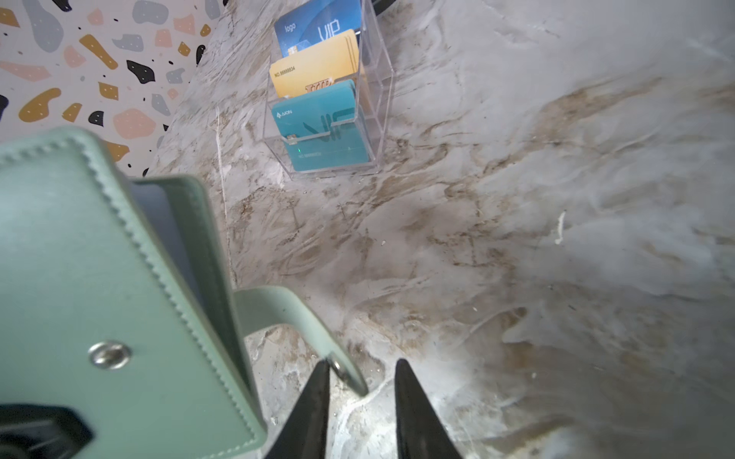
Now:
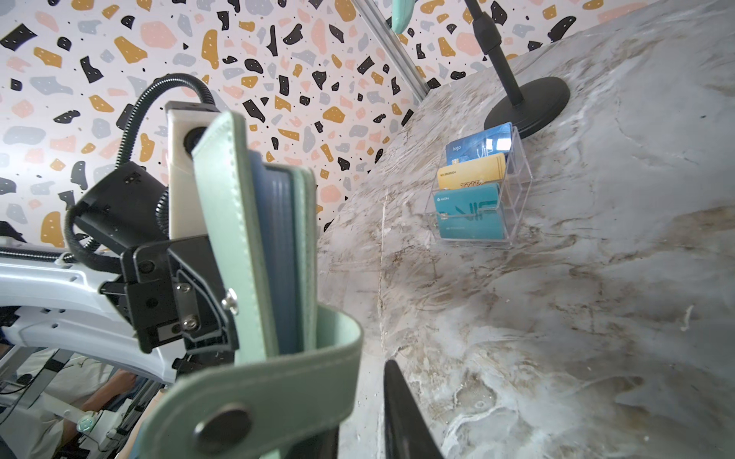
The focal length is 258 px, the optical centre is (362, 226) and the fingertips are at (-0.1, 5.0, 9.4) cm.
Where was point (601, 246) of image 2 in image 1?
[473, 154]
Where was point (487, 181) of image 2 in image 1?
[338, 79]
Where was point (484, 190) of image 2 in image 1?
[335, 94]
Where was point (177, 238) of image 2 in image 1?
out of view
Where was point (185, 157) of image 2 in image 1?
out of view
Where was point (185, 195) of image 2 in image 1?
out of view
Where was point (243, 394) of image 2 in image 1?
out of view
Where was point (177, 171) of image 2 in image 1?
out of view
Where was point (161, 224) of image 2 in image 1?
out of view
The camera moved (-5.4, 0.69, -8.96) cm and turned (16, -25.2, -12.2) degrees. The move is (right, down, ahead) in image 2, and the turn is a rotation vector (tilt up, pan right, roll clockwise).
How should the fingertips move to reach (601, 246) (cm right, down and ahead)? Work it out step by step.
Same point in image 1: (473, 154)
Lens distortion: small
With the camera's turn undone = (473, 154) rotated by (-16, 25.2, 12.2) degrees = (656, 264)
Parallax in x = 656 - 601 = 55 px
Pixels from centre = 656 - 362 = 294 px
Depth = (focal length × move right - pixels from centre × move ahead) / parallax = (258 × (-5.4) - 294 × (-8.96)) / 55 = (-1393.2 - (-2634.24)) / 55 = 1241.04 / 55 = 22.6 cm
Right of the camera ≈ 21.0 cm
Down from the camera ≈ 1.6 cm
Offset = (right, down, depth) - fingertips = (21.0, 1.6, 22.6) - (-0.1, 5.0, 9.4) = (21.1, -3.4, 13.2) cm
Between the fingers? no
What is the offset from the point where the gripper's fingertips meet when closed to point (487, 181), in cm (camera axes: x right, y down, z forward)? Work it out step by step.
Same point in image 1: (338, 79)
Lens distortion: small, but non-square pixels can throw off triangulation
Depth ≈ 29.1 cm
Right of the camera ≈ 14.2 cm
Down from the camera ≈ -4.7 cm
Offset = (right, down, depth) - fingertips = (14.2, -4.7, 29.1) - (-0.1, 5.0, 9.4) = (14.3, -9.7, 19.7) cm
Between the fingers? no
